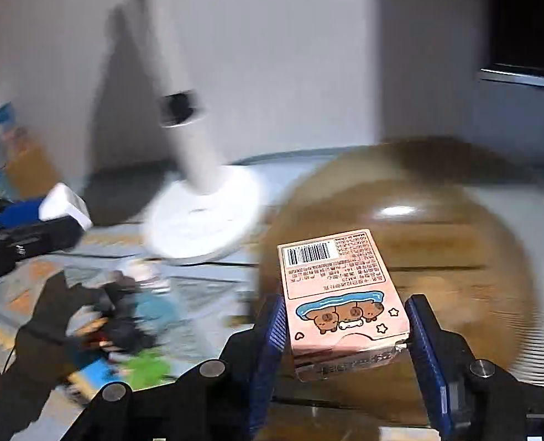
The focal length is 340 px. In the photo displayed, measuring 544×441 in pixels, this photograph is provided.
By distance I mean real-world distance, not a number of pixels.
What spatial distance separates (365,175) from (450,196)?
94mm

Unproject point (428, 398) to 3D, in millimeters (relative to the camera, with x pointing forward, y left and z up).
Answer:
(73, -38, -47)

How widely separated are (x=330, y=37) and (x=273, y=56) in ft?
0.224

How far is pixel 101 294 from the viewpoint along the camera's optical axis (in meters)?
0.321

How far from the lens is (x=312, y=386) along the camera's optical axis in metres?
0.243

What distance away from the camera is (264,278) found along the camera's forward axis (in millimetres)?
252

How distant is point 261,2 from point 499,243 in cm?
35.4

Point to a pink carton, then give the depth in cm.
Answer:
[339, 295], 11.5 cm

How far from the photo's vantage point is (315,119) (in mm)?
399

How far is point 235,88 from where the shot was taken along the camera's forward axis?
39.5 cm

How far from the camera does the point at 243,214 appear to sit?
379mm

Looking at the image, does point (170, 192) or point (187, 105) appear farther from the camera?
point (170, 192)

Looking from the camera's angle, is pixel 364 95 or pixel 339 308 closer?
pixel 339 308

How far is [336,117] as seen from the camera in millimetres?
391

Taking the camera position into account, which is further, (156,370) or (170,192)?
(170,192)

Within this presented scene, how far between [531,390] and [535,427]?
0.41 inches

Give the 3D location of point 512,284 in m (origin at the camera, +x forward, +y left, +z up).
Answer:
(0.247, -0.213, -0.060)

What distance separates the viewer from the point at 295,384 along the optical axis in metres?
0.247
